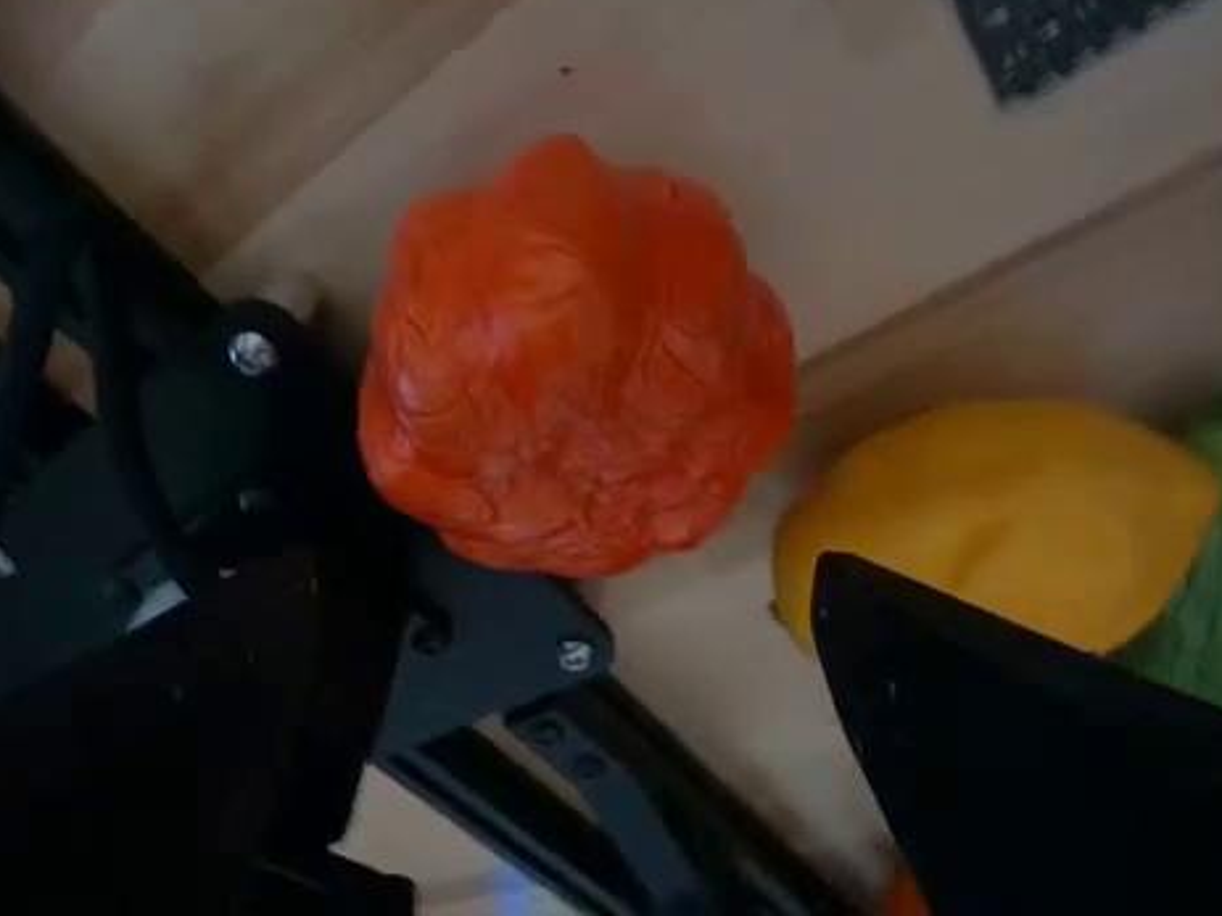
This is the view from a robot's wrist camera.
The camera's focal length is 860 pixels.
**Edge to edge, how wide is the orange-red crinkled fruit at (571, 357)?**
71 mm

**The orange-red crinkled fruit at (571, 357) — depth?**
122 mm

